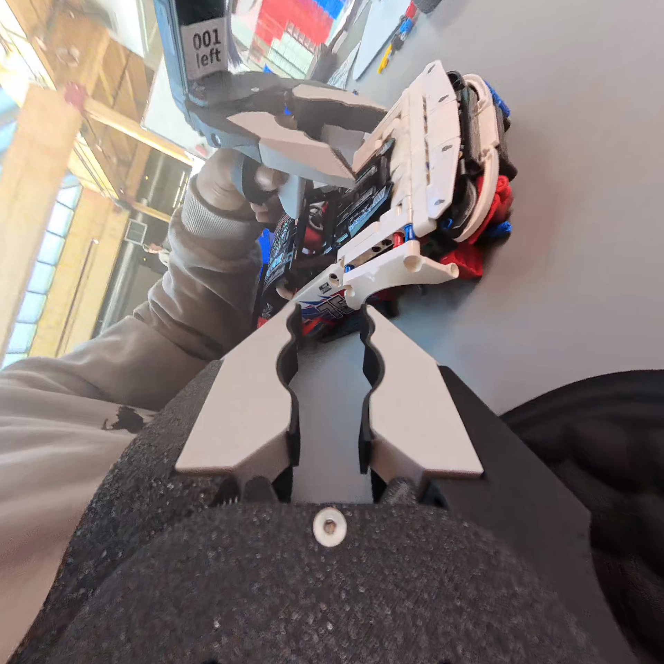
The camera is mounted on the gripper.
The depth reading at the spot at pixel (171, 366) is 0.347m.
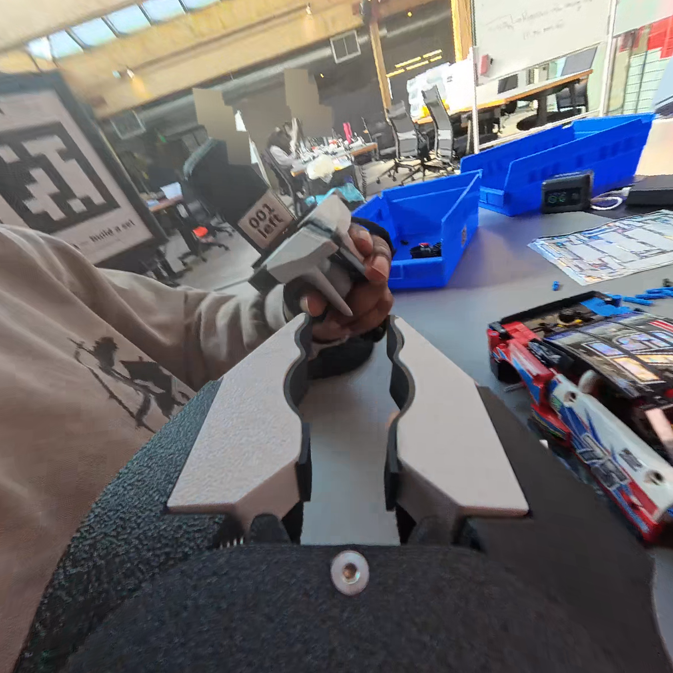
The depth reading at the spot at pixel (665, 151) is 2.718m.
